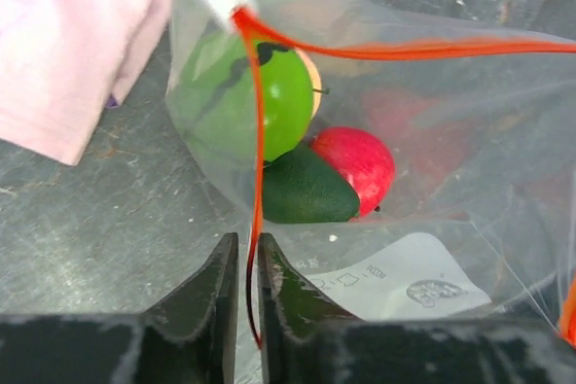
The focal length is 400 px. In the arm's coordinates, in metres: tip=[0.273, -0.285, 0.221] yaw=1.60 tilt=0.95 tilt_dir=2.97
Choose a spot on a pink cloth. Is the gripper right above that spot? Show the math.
Pink cloth: pixel (35, 30)
Where the gripper would land: (186, 220)
Error right in the picture ≈ -0.116 m
Error up in the picture ≈ 0.146 m
Picture right, in the arm's axes = (cos(yaw), sin(yaw)) = (cos(1.60), sin(1.60)) = (-0.029, 1.000)
Picture up, in the arm's axes = (-sin(yaw), cos(yaw)) = (-1.000, -0.029)
Move = error right × picture right + error up × picture up = -0.116 × (-0.029, 1.000) + 0.146 × (-1.000, -0.029) = (-0.143, -0.120) m
Goal = tip + move = (0.273, -0.285) + (-0.143, -0.120) = (0.130, -0.405) m
Distance to move = √((-0.143)² + (-0.120)²) = 0.187 m
Lined up (within 0.02 m)? 0.187 ≥ 0.02, so no
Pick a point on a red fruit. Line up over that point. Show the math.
Red fruit: pixel (362, 159)
Where the gripper would land: (186, 220)
Error right in the picture ≈ 0.122 m
Error up in the picture ≈ 0.046 m
Picture right, in the arm's axes = (cos(yaw), sin(yaw)) = (cos(1.60), sin(1.60)) = (-0.029, 1.000)
Picture up, in the arm's axes = (-sin(yaw), cos(yaw)) = (-1.000, -0.029)
Move = error right × picture right + error up × picture up = 0.122 × (-0.029, 1.000) + 0.046 × (-1.000, -0.029) = (-0.050, 0.121) m
Goal = tip + move = (0.273, -0.285) + (-0.050, 0.121) = (0.223, -0.164) m
Distance to move = √((-0.050)² + 0.121²) = 0.131 m
Lined up before the move (within 0.02 m)? 0.131 ≥ 0.02, so no
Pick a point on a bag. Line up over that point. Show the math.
Bag: pixel (465, 102)
Where the gripper would land: (186, 220)
Error right in the picture ≈ 0.294 m
Error up in the picture ≈ 0.119 m
Picture right, in the arm's axes = (cos(yaw), sin(yaw)) = (cos(1.60), sin(1.60)) = (-0.029, 1.000)
Picture up, in the arm's axes = (-sin(yaw), cos(yaw)) = (-1.000, -0.029)
Move = error right × picture right + error up × picture up = 0.294 × (-0.029, 1.000) + 0.119 × (-1.000, -0.029) = (-0.128, 0.291) m
Goal = tip + move = (0.273, -0.285) + (-0.128, 0.291) = (0.145, 0.006) m
Distance to move = √((-0.128)² + 0.291²) = 0.318 m
Lined up before the move (within 0.02 m)? 0.318 ≥ 0.02, so no
